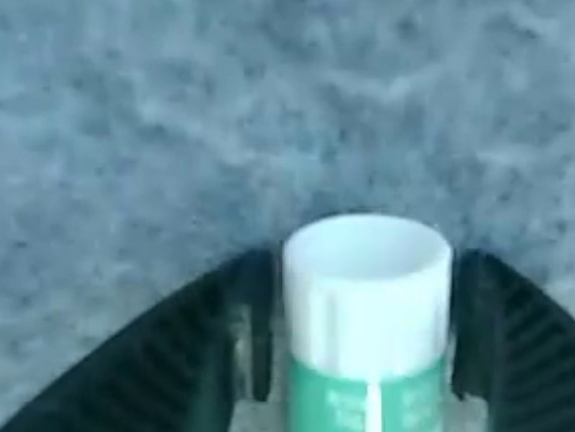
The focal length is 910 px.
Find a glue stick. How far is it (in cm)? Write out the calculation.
Pixel: (368, 277)
Edges: (291, 404), (440, 404)
Size in pixels = 440 - 291 = 149 px
Physical size: about 1.8 cm
Distance from the camera = focal length * physical size / size in pixels = 910 * 1.8 / 149 = 11.0 cm
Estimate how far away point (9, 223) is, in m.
0.12
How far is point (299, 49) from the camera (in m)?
0.11
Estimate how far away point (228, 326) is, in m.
0.11
